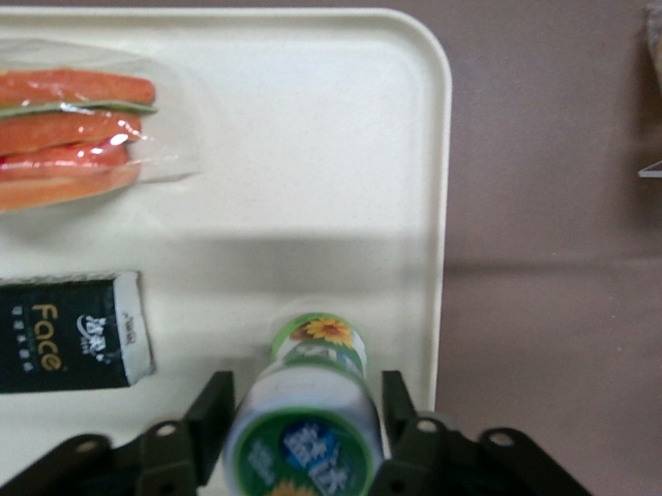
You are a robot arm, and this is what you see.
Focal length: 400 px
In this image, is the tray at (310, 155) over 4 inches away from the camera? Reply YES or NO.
YES
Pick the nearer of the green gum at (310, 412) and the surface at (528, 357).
The green gum at (310, 412)
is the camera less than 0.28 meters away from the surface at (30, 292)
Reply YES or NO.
YES
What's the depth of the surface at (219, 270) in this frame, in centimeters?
20 centimeters
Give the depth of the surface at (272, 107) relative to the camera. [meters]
0.19 meters
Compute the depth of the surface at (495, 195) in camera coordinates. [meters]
0.20 meters
